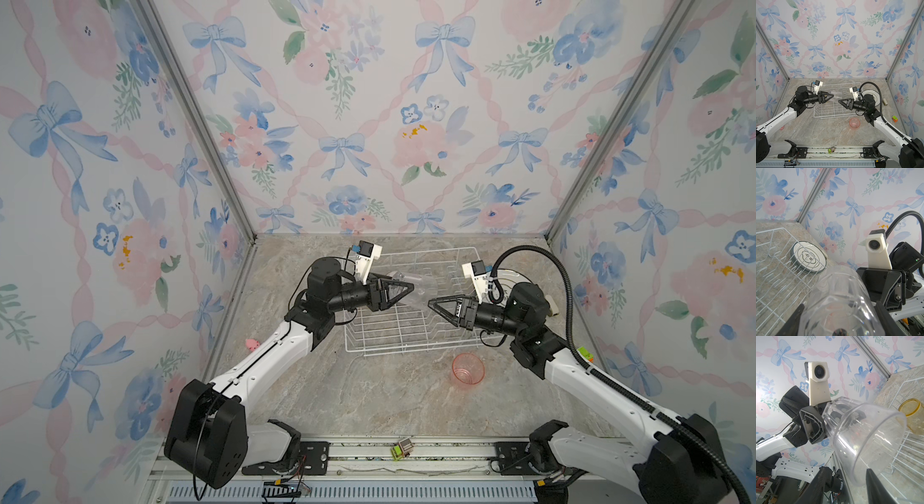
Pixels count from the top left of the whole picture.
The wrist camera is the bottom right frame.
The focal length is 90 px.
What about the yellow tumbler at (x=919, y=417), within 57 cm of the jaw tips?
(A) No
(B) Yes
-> (B) Yes
